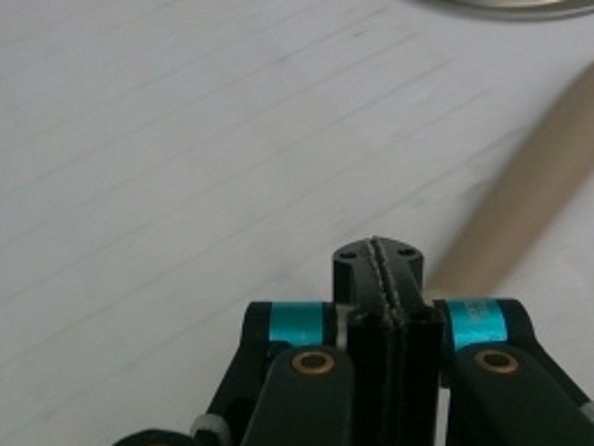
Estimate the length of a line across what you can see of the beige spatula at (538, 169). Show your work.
True span ≈ 2.1 cm
Edge pixels: (517, 152), (571, 195)
Span in pixels = √((571 − 517)² + (195 − 152)²) = 69 px
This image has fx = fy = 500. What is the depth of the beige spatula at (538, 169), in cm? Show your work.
Depth = focal length × true span / span in pixels = 500 × 2.1 / 69 = 15.2 cm
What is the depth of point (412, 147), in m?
0.164
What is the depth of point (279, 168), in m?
0.163
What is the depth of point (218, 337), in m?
0.136
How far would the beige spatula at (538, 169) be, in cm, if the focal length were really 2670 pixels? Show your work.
Depth = focal length × true span / span in pixels = 2670 × 2.1 / 69 = 81.3 cm
